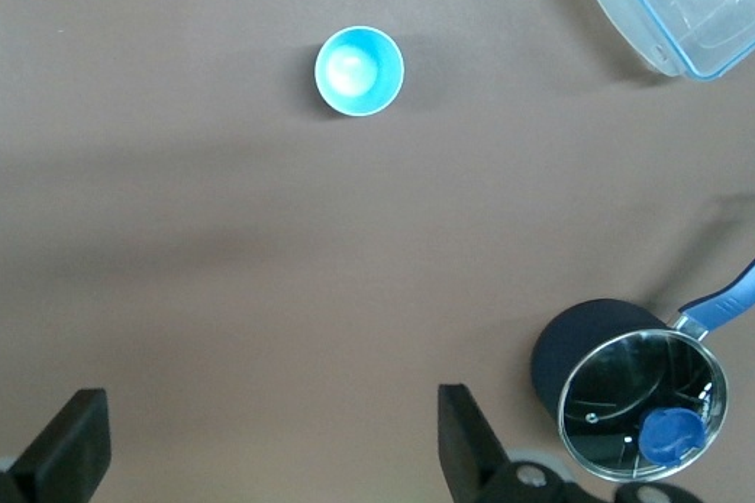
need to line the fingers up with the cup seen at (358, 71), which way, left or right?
right
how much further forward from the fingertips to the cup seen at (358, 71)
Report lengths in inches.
16.3
